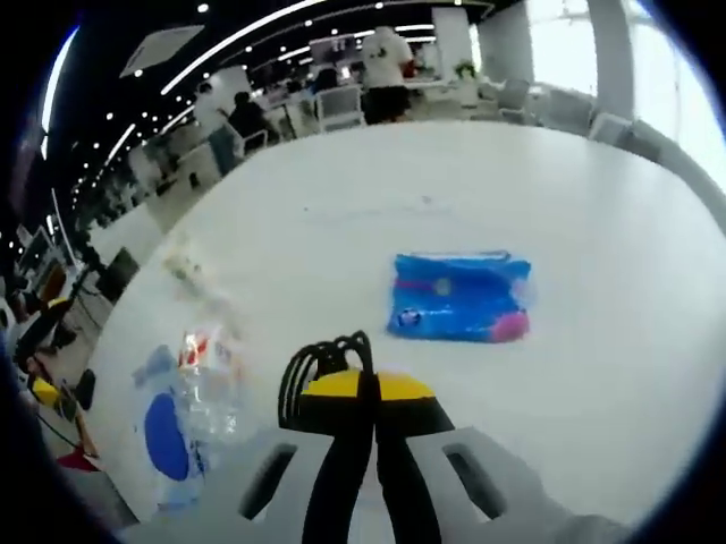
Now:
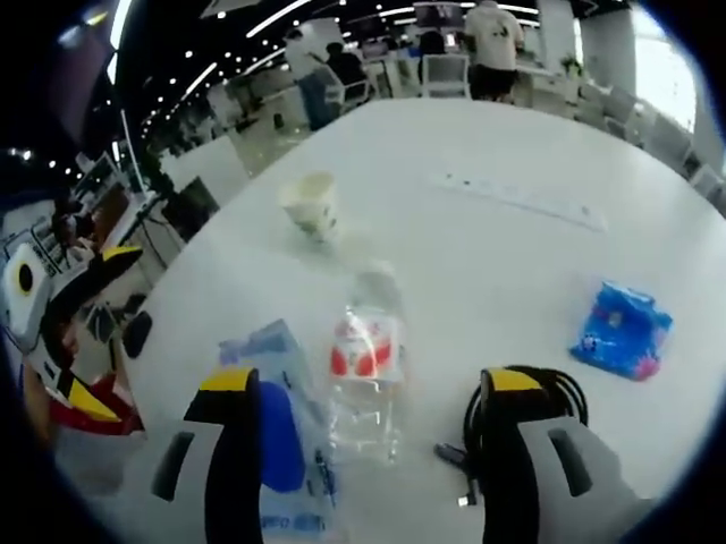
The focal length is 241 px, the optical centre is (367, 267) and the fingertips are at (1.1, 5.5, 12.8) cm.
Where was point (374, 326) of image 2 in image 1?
[200, 331]
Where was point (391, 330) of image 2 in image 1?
[213, 332]
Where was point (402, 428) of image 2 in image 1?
[237, 409]
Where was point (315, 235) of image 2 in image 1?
[187, 280]
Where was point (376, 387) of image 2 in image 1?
[195, 370]
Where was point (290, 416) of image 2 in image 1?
[174, 417]
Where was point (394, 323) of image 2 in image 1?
[217, 327]
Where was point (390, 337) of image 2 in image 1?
[209, 336]
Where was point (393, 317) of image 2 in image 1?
[218, 324]
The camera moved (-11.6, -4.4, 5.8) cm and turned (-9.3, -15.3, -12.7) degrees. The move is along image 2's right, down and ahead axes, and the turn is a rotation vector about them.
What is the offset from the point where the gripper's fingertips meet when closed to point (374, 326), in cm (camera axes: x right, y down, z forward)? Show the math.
In image 1: (200, 331)
Lens distortion: too large to triangulate
Depth ~ 16.5 cm
Right of the camera ~ 0.5 cm
Down from the camera ~ 4.2 cm
From the fingertips = (right, down, depth) - fingertips = (0.5, 4.2, 16.5) - (1.1, 5.5, 12.8) = (-0.6, -1.3, 3.7) cm
Between the fingers? no
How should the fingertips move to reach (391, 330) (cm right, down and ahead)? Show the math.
In image 1: (213, 332)
Lens distortion: too large to triangulate
Depth ~ 16.4 cm
Right of the camera = (x - centre x) * depth / focal length = (391 - 367) * 16.4 / 241 = 1.6 cm
Down from the camera = (y - centre y) * depth / focal length = (330 - 267) * 16.4 / 241 = 4.3 cm
From the fingertips = (right, down, depth) - fingertips = (1.6, 4.3, 16.4) - (1.1, 5.5, 12.8) = (0.5, -1.2, 3.6) cm
Between the fingers? no
